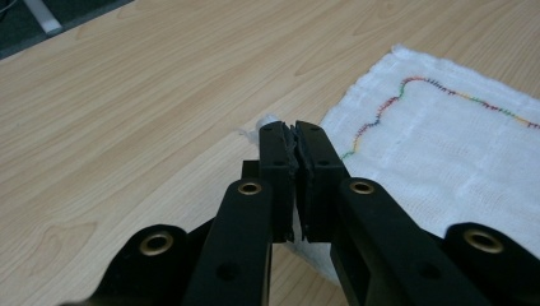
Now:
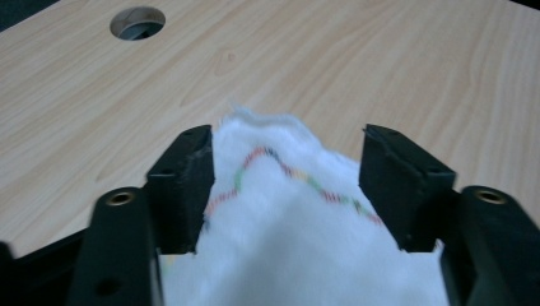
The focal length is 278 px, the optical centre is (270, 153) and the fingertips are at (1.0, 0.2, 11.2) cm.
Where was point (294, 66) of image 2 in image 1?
[447, 19]
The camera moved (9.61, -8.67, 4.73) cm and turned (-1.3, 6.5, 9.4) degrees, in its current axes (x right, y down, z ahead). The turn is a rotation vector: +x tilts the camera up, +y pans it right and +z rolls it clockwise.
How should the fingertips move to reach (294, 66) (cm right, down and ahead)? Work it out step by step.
Match in image 1: (447, 19)
Lens distortion: small
With the camera's turn undone = (447, 19) rotated by (1.3, -6.5, -9.4) degrees = (384, -4)
Disparity in x = 384 − 294 = 90 px
Pixels from centre = 384 − 270 = 114 px
Depth = (focal length × move right − pixels from centre × move ahead) ÷ disparity = (278 × 9.61 − 114 × 4.73) ÷ 90 = (2671.58 − 539.22) ÷ 90 = 2132.36 ÷ 90 = 23.7 cm
Right of the camera = (x − centre x) × depth ÷ focal length = (294 − 270) × 23.7 ÷ 278 = 2.0 cm
Down from the camera = (y − centre y) × depth ÷ focal length = (66 − 153) × 23.7 ÷ 278 = -7.4 cm
Offset = (right, down, depth) − fingertips = (2.0, -7.4, 23.7) − (1.0, 0.2, 11.2) = (1.0, -7.6, 12.5) cm
Between the fingers? no
